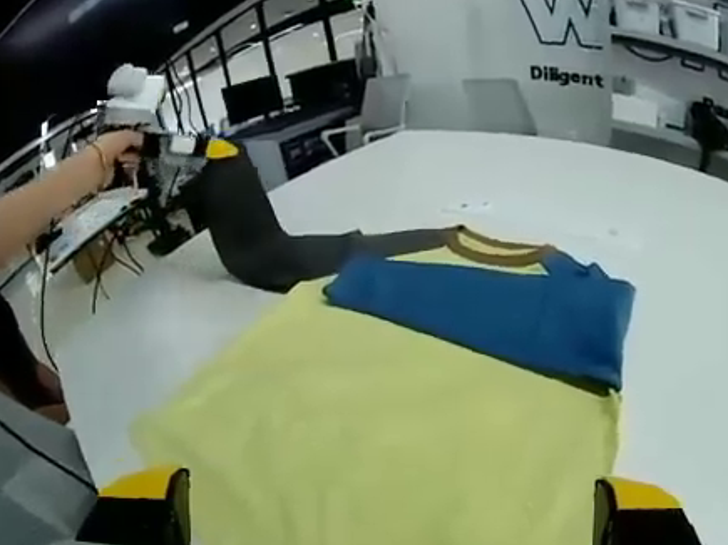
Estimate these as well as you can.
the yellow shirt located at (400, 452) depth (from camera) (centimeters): 21.1
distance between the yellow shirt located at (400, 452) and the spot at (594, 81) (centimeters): 266.2
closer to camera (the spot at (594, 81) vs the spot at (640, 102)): spot at (640, 102)
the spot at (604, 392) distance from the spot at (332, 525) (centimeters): 21.7
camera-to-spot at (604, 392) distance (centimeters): 20.8
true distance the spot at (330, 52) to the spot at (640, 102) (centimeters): 306.3
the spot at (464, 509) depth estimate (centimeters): 16.7
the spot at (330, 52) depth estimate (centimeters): 329.6
